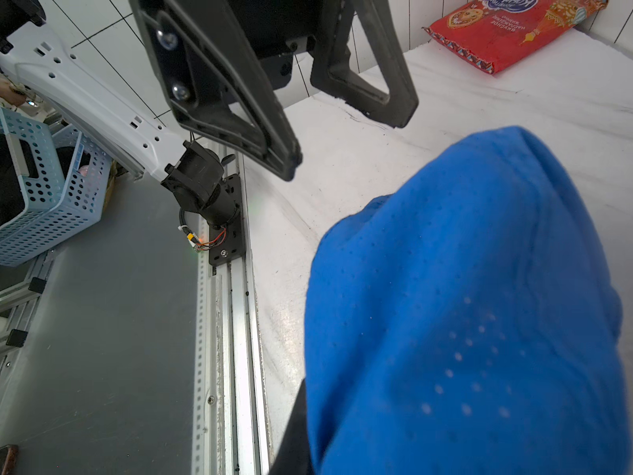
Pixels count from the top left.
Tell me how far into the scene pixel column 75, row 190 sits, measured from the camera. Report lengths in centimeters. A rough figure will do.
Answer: It's 60 cm away.
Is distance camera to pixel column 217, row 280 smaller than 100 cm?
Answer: yes
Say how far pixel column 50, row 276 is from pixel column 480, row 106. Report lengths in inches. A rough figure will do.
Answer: 39 in
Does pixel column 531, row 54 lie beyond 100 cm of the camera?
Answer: no
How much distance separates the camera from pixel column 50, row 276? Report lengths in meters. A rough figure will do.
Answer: Roughly 0.64 m from the viewpoint.
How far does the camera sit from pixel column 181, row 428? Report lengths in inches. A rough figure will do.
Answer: The depth is 15 in.
